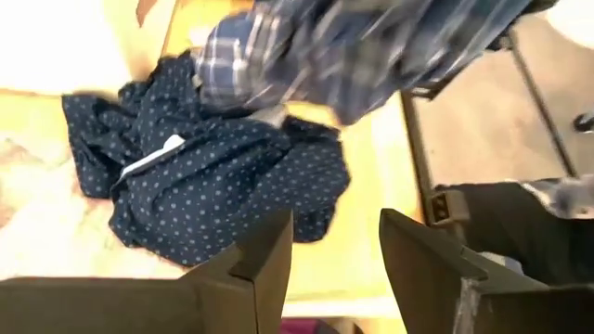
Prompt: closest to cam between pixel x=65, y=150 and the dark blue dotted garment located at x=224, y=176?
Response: The dark blue dotted garment located at x=224, y=176.

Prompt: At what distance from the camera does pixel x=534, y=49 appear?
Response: 229.8cm.

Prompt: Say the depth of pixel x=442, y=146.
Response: 163.5cm.

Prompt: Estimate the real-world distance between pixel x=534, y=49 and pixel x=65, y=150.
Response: 299.5cm.

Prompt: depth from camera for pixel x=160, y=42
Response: 47.0cm.

